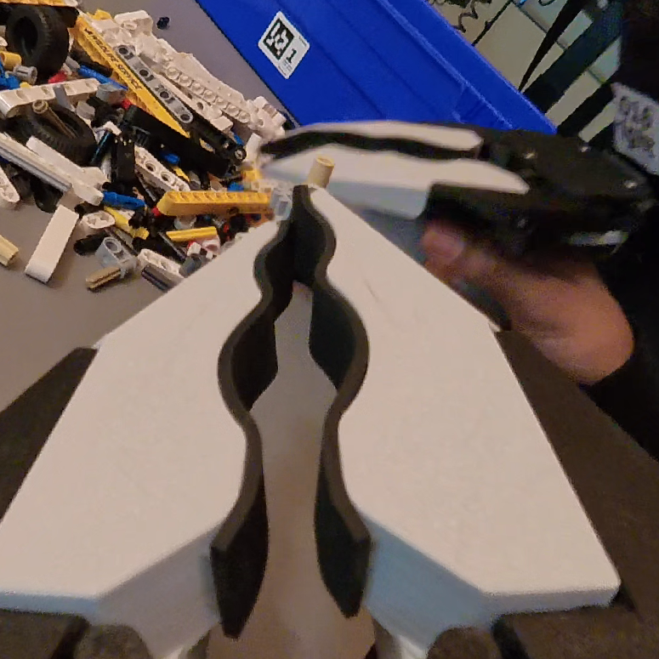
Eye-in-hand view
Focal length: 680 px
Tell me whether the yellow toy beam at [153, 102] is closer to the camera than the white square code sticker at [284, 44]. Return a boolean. True
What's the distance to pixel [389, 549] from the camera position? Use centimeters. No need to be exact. Roughly 7 centimeters
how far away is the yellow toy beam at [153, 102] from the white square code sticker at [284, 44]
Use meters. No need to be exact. Roughly 0.20 meters
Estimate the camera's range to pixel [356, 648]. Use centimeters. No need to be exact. Roughly 22 centimeters
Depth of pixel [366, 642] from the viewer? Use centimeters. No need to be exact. Roughly 22 centimeters
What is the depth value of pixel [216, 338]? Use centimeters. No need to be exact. Roughly 10 centimeters
